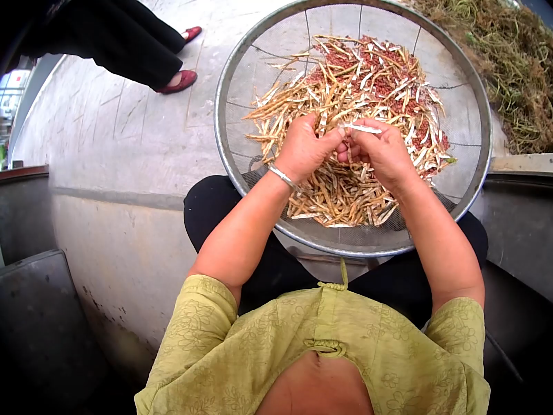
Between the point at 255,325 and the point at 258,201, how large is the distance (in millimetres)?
149

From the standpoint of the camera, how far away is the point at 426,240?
0.236 metres

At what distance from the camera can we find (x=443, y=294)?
0.733 ft

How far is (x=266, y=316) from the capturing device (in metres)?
0.214

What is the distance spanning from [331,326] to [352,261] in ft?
1.764

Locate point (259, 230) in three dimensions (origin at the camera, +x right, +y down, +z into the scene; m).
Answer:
(-0.024, 0.032, 0.292)

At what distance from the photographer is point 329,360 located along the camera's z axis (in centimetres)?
19.6

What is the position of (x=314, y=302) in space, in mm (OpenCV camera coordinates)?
(48, 126, 261)

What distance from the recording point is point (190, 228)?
13.50 inches

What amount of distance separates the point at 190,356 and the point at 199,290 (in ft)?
0.341

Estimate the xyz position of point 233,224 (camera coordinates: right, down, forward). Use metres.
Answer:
(-0.058, 0.023, 0.286)

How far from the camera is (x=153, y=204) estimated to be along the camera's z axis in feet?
3.039

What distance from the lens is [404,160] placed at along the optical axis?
22.5 cm

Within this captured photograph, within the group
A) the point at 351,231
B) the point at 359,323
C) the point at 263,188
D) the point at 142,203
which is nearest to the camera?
the point at 359,323

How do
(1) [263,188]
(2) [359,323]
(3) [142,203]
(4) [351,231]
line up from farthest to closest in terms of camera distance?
(3) [142,203] > (4) [351,231] > (1) [263,188] > (2) [359,323]

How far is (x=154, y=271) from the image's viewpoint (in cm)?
105.6

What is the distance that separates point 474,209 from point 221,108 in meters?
0.949

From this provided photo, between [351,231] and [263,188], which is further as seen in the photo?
[351,231]

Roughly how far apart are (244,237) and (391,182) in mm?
207

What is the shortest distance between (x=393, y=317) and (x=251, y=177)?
315 mm

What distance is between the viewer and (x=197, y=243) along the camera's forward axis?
343 mm

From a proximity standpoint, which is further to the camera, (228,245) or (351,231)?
(351,231)
